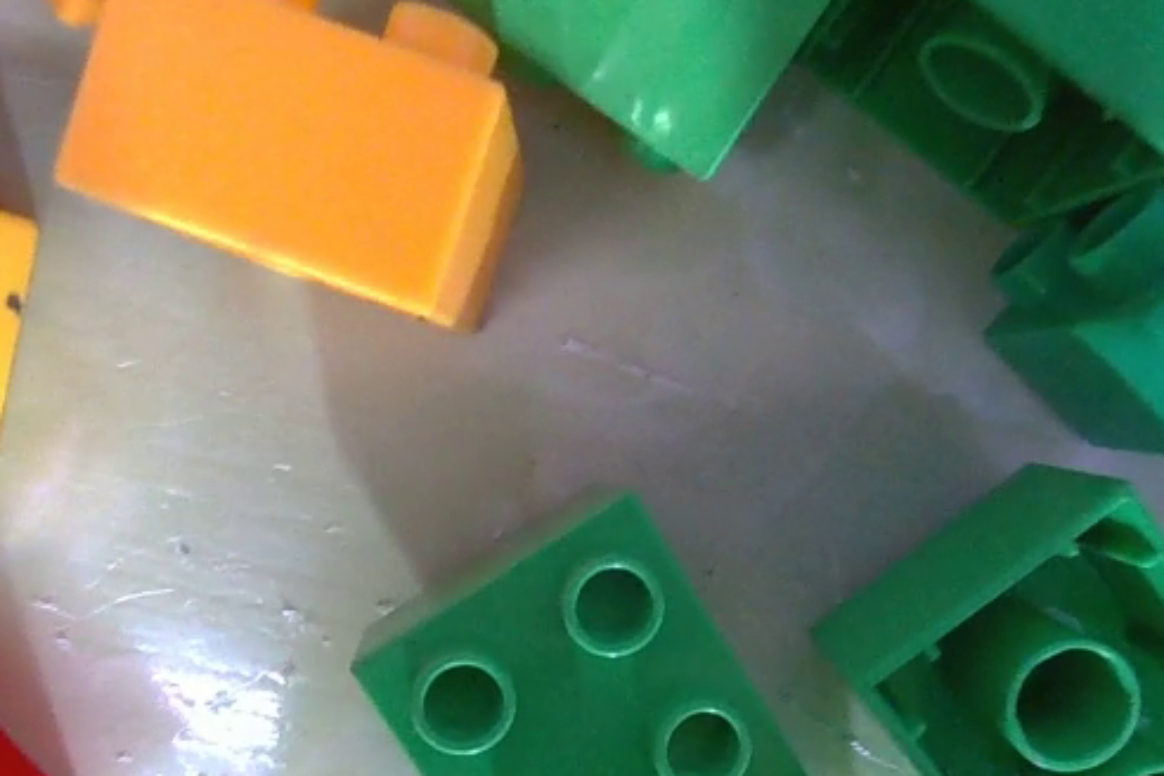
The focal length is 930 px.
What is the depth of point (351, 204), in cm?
7.2
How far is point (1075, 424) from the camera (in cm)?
10.5
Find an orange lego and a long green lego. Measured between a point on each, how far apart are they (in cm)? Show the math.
Orange lego: pixel (341, 154), depth ≈ 7.2 cm
Long green lego: pixel (1063, 60), depth ≈ 7.2 cm
Offset across the image ≈ 5.7 cm
Depth offset = 7.2 - 7.2 = 0.0 cm
Straight-line distance = √(offset across the image² + depth offset²) = √(5.7² + 0.0²) = 5.7 cm
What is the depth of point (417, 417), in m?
0.106
